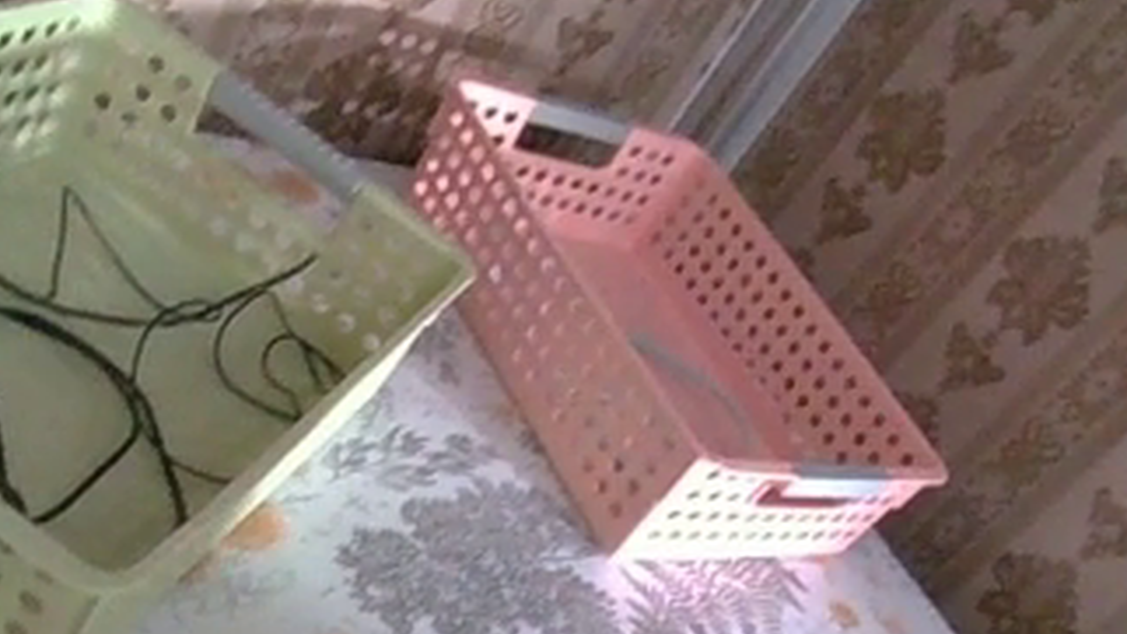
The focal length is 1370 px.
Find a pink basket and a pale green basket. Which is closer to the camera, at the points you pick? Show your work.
Pink basket: at (775, 401), depth ≈ 82.9 cm
Pale green basket: at (85, 92), depth ≈ 61.5 cm
Depths: 61.5 < 82.9
Closer to the camera: pale green basket
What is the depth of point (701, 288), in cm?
87.2
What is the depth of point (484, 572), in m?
0.609
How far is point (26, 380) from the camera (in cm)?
52.3
